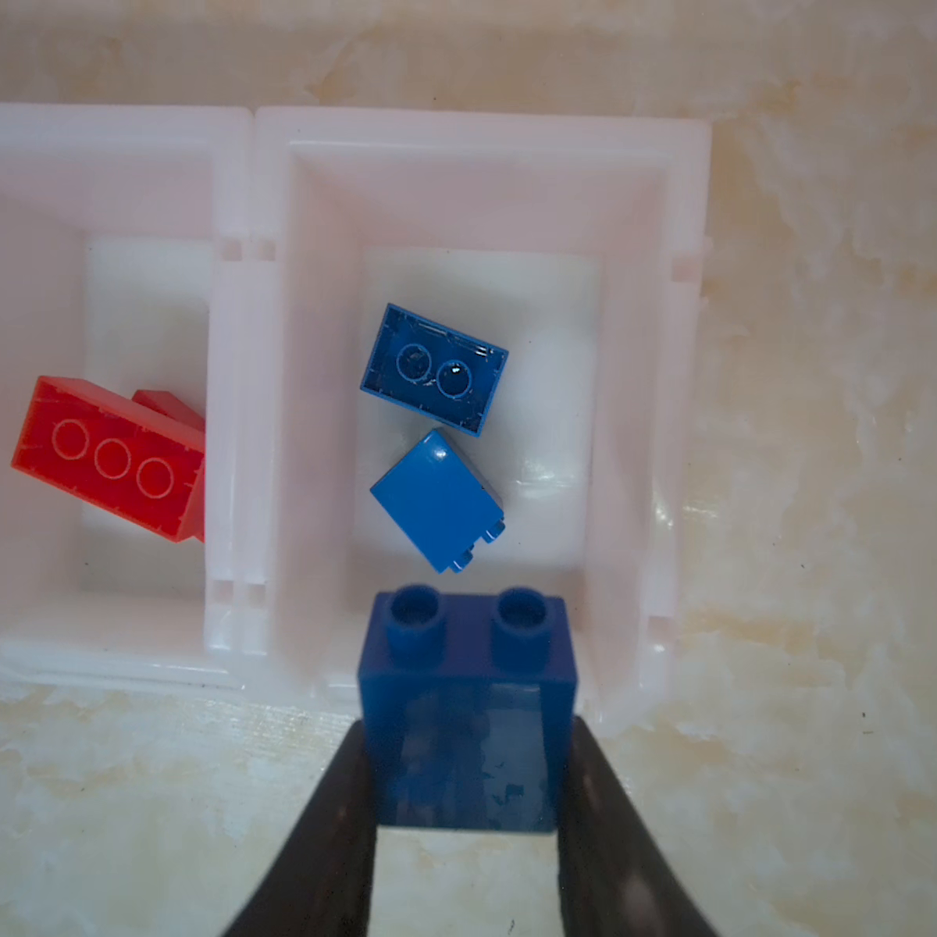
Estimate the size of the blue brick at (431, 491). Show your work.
True span ≈ 3.8 cm
Endpoints: (402, 458), (475, 542)
Apparent span = √((475 − 402)² + (542 − 458)²) = 111 px
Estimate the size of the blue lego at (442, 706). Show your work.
True span ≈ 3.0 cm
Endpoints: (362, 704), (572, 711)
Apparent span = √((572 − 362)² + (711 − 704)²) = 210 px
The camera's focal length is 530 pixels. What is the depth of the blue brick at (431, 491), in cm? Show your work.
Depth = focal length × true span ÷ apparent span = 530 × 3.8 ÷ 111 = 18.1 cm
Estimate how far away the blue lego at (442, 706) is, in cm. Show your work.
Depth = focal length × true span ÷ apparent span = 530 × 3.0 ÷ 210 = 7.6 cm
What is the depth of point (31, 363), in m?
0.199
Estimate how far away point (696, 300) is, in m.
0.136
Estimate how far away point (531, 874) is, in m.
0.228
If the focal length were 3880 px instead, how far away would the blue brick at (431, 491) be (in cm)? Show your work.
Depth = focal length × true span ÷ apparent span = 3880 × 3.8 ÷ 111 = 132.8 cm
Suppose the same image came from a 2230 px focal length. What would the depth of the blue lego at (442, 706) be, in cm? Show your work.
Depth = focal length × true span ÷ apparent span = 2230 × 3.0 ÷ 210 = 31.9 cm
